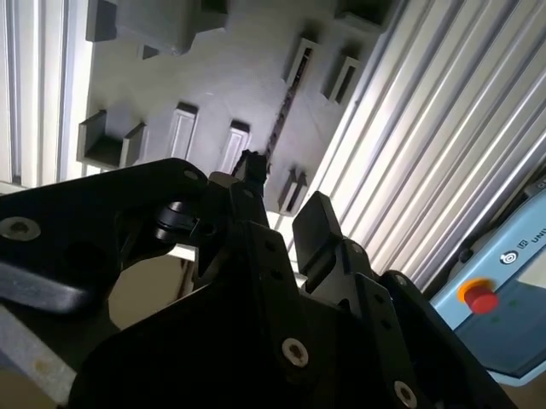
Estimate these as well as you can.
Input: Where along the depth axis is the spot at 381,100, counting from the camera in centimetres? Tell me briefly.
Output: Its depth is about 29.3 cm.
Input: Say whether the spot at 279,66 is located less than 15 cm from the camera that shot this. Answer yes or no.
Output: no
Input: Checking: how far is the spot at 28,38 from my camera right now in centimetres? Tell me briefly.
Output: Estimated at 26.2 cm.
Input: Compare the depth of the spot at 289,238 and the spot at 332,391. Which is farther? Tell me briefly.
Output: The spot at 289,238, by depth.
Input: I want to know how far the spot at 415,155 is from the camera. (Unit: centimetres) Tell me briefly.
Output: About 32.0 cm.
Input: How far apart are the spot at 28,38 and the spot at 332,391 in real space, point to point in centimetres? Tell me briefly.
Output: Best guess: 32.8 cm.
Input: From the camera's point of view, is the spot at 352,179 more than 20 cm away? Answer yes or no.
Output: yes
